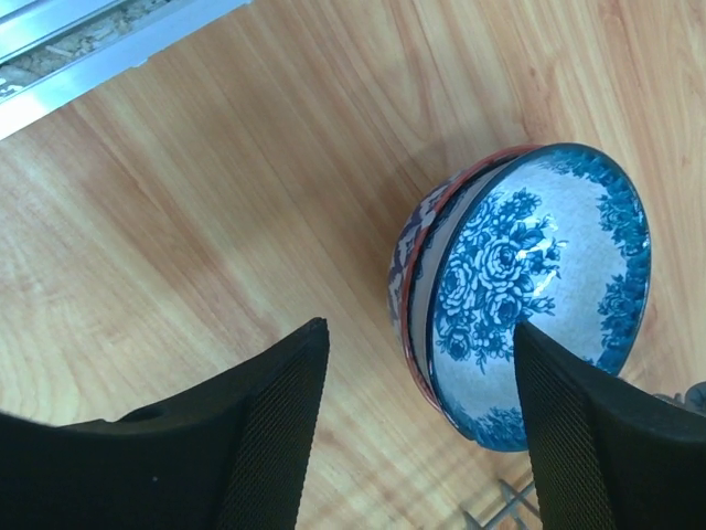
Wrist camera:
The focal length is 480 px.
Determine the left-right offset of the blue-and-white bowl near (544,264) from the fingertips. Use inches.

Probably 2.3 in right.

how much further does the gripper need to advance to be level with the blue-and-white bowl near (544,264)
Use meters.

About 0.067 m, forward only.

